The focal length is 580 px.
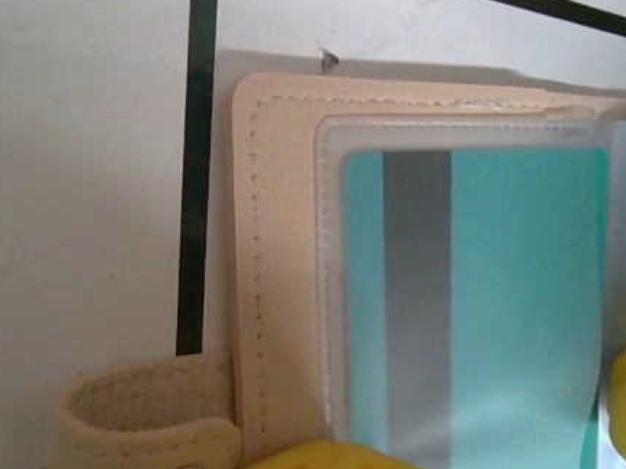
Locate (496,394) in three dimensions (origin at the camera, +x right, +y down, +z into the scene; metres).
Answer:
(0.033, 0.029, 0.102)

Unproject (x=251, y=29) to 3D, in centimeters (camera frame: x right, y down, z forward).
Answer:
(-0.9, -3.0, 8.6)

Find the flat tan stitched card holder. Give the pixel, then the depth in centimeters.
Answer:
[276, 273], 8.5 centimeters

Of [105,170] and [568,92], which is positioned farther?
[568,92]

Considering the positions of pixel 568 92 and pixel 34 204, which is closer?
pixel 34 204

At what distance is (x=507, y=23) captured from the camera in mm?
106

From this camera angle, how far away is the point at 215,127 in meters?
0.085

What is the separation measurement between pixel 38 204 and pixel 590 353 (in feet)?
0.333

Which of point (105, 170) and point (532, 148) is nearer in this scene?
point (105, 170)

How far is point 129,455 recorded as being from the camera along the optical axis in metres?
0.073

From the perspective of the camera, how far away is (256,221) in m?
0.084

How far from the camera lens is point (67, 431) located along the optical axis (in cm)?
7.3

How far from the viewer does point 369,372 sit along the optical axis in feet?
0.299

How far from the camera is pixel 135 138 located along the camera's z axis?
8.0cm

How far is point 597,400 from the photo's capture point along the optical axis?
114 mm

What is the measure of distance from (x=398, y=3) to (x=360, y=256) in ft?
0.140

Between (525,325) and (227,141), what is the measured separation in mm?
63
